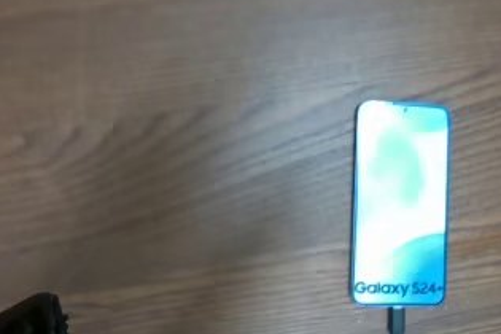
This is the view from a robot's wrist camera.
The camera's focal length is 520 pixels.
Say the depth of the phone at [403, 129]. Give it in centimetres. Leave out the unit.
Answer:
41
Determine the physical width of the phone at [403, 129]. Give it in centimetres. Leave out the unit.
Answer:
8
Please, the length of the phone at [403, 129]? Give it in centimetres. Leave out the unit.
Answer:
16
